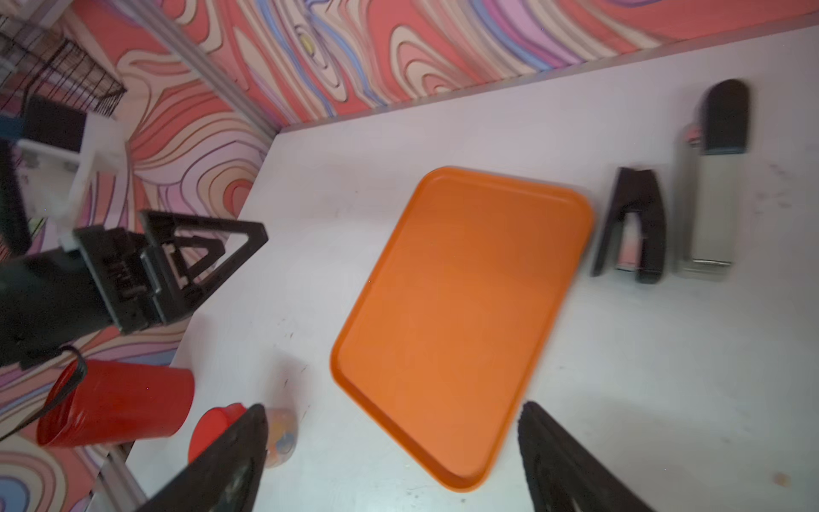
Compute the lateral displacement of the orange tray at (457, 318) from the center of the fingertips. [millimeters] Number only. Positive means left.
-69
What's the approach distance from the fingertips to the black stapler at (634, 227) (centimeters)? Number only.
18.6
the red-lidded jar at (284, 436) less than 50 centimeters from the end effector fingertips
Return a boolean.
True
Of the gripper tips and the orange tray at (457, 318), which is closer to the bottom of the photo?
The gripper tips
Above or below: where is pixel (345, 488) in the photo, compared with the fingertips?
Below
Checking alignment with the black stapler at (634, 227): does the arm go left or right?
right
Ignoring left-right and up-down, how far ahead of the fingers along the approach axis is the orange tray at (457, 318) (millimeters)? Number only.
206
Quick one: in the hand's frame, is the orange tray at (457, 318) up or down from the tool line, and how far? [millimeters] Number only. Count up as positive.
-122
